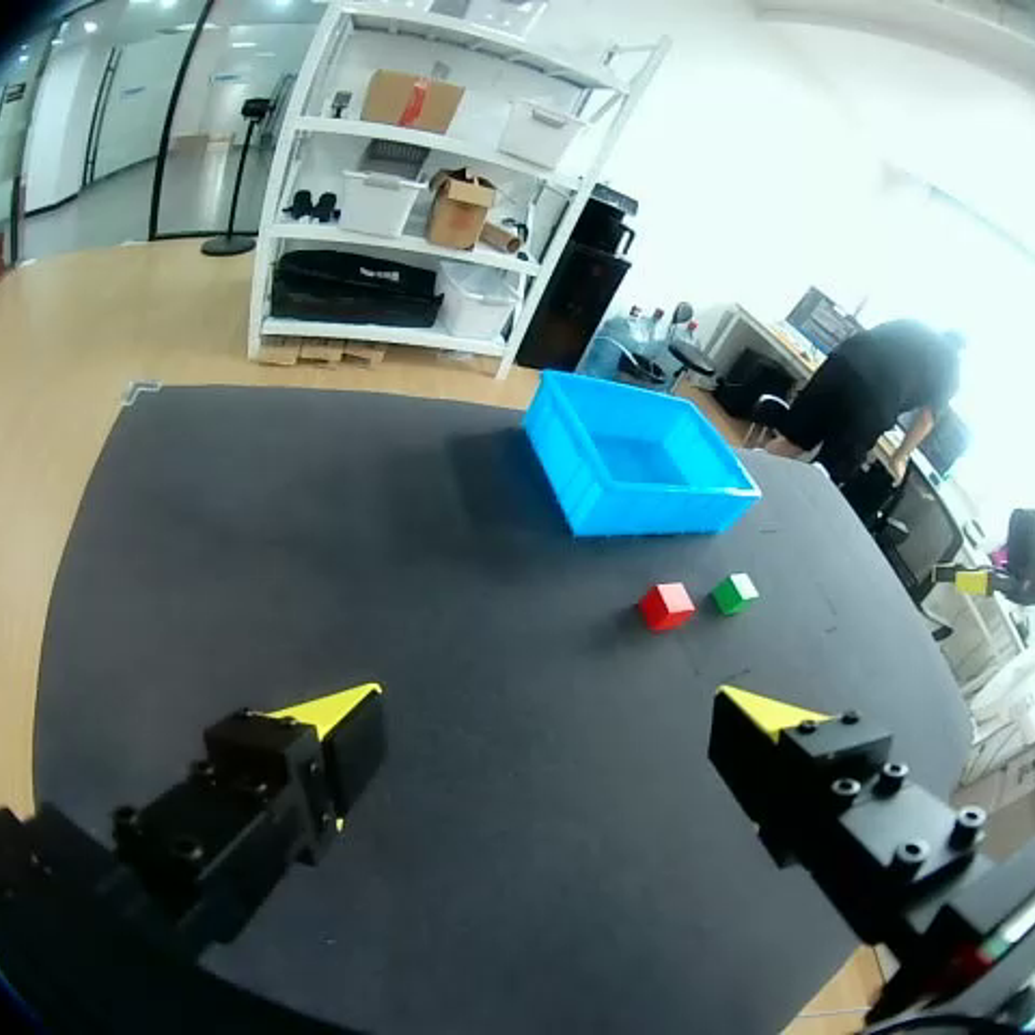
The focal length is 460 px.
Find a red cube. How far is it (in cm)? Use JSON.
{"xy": [667, 606], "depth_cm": 35.8}
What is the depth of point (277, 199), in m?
1.024
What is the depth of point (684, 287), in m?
2.242
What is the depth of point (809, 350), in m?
2.423
